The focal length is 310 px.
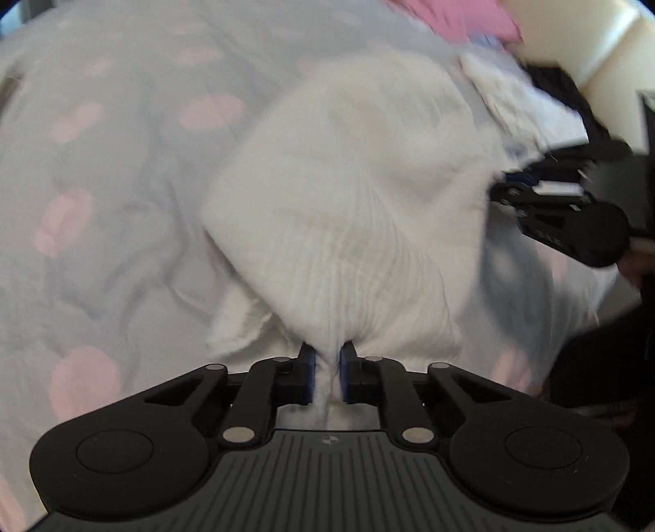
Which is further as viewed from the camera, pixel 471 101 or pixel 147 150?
pixel 471 101

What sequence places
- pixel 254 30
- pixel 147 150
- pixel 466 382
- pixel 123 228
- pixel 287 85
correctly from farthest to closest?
pixel 254 30, pixel 287 85, pixel 147 150, pixel 123 228, pixel 466 382

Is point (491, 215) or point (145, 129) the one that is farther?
point (491, 215)

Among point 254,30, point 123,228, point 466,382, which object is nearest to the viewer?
point 466,382

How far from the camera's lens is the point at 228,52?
34.7 centimetres

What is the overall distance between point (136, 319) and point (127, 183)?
0.12 meters

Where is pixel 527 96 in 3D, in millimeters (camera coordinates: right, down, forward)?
(371, -331, 412)

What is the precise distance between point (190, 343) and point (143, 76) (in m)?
0.36

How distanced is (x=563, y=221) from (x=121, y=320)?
0.33 meters

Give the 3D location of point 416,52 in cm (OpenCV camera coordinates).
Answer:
(18.1, -45.6, 49.4)

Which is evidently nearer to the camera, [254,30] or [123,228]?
[123,228]

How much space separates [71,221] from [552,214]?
1.288 feet

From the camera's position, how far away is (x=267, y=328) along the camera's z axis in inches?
6.60

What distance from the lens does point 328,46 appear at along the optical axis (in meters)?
0.41

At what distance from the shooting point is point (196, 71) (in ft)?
1.02

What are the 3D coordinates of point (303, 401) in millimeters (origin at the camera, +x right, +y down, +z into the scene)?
(-9, 43, 98)

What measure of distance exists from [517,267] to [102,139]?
18.39 inches

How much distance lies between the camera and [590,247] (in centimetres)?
15.3

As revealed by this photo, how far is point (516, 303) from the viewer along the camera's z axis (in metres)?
0.27

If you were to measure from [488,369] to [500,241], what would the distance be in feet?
0.47

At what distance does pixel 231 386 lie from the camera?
90 millimetres

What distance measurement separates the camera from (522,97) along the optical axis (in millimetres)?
411

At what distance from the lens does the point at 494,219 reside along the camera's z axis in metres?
0.31
